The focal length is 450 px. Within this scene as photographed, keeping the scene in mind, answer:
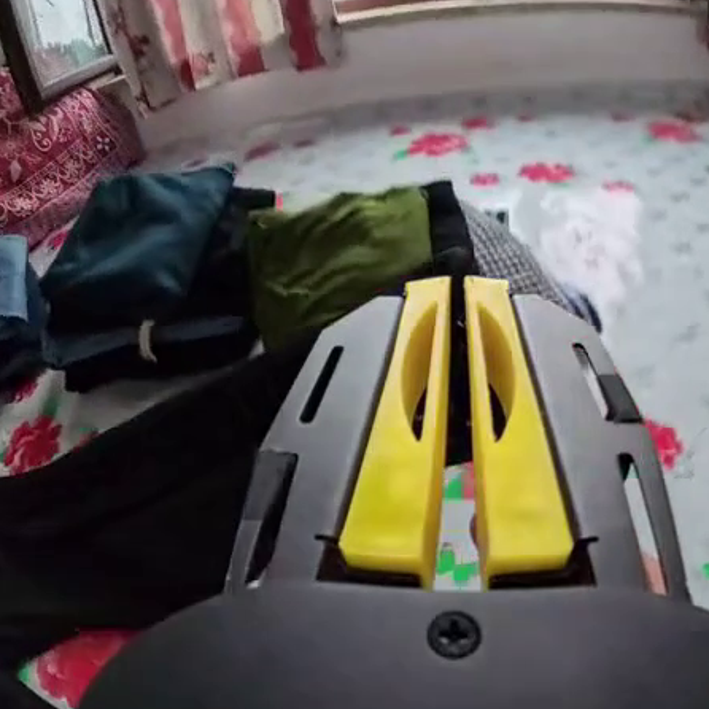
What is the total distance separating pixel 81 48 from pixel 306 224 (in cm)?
192.6

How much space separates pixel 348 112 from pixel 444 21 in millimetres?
552

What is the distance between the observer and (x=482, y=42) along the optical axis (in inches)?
56.94

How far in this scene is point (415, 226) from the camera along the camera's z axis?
2.113ft

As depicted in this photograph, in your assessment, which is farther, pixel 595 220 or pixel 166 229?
pixel 595 220

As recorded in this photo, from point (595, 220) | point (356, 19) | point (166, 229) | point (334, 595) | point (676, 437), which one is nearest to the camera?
point (334, 595)

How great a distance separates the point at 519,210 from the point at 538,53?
3.358ft

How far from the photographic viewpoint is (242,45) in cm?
151.3

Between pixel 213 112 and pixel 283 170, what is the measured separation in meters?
0.692

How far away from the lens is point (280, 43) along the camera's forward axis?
1.513m

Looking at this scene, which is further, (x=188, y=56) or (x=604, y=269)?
(x=188, y=56)

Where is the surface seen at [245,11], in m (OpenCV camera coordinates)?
(-0.494, -1.315, 1.432)

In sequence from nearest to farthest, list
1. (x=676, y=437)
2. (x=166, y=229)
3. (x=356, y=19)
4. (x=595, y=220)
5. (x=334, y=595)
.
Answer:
(x=334, y=595)
(x=676, y=437)
(x=166, y=229)
(x=595, y=220)
(x=356, y=19)

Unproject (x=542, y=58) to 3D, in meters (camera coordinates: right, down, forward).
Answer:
(0.739, -1.206, 1.451)

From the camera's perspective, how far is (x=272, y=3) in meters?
1.409

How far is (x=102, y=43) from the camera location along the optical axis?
5.530 ft

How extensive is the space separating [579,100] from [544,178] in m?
0.794

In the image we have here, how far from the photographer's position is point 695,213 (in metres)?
0.854

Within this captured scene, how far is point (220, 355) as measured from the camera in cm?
80.0

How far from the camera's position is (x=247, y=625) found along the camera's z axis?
54 mm

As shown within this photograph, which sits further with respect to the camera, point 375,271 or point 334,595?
point 375,271

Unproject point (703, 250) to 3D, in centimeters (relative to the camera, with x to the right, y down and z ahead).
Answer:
(75.2, -20.8, 75.7)

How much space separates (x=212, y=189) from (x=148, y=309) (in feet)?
0.790
